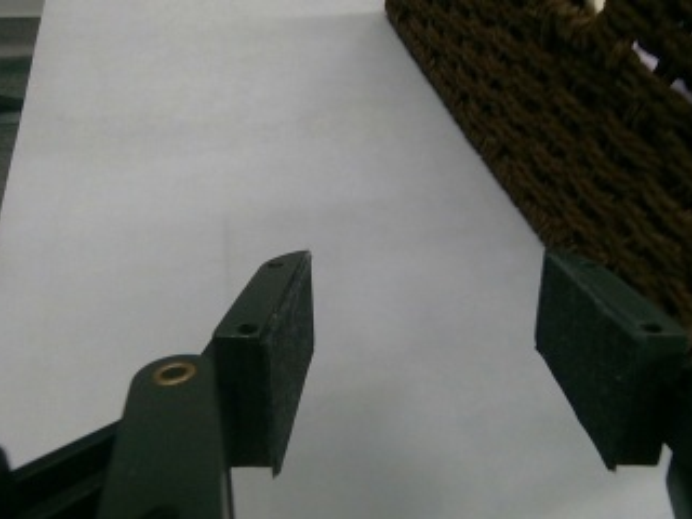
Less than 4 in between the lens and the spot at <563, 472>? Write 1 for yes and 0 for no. 0
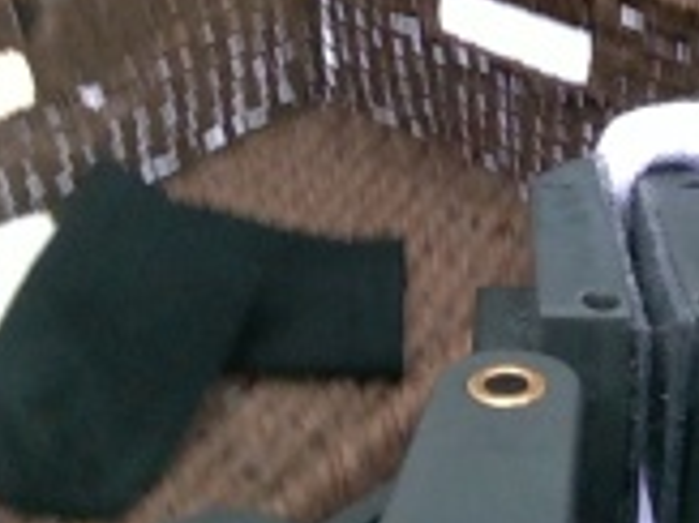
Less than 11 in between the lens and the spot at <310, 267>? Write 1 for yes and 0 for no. 0
